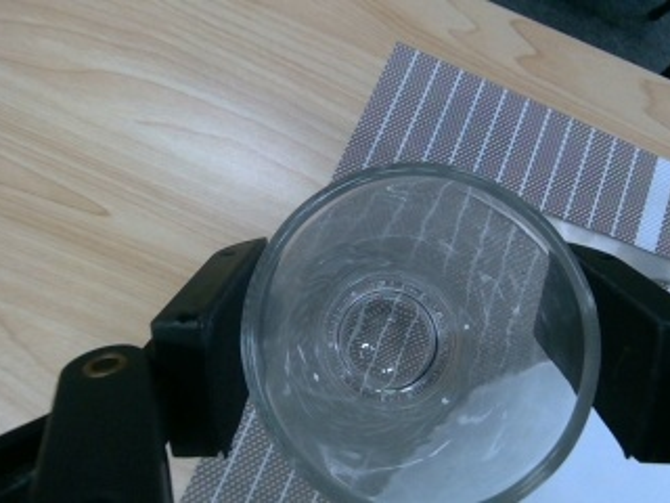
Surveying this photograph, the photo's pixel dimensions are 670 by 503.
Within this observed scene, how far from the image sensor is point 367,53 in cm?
23.6

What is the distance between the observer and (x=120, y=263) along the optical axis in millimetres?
210

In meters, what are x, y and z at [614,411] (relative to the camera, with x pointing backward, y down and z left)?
(-0.078, 0.029, -0.050)

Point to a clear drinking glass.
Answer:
(413,338)

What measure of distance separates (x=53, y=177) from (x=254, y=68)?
0.11m

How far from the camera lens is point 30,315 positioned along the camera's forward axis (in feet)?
0.67

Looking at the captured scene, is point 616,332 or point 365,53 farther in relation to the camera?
point 365,53

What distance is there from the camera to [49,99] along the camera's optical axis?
226 mm

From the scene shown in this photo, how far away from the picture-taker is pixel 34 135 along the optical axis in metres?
0.22

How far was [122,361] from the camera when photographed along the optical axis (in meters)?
0.07

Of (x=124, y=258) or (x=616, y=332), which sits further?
(x=124, y=258)

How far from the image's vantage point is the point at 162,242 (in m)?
0.21

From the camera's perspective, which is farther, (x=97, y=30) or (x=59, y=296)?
(x=97, y=30)

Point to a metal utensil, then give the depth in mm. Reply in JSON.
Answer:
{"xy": [656, 265], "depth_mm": 211}

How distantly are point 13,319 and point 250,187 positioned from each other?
0.381 ft

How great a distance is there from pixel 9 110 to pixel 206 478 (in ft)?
0.63

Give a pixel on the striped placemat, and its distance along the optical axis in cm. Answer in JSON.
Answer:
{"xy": [486, 116], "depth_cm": 23.0}

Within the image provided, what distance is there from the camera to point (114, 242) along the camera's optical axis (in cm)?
21.2

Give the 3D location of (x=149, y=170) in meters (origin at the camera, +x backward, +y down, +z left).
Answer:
(-0.220, -0.038, 0.087)

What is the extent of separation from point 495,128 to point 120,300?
197mm
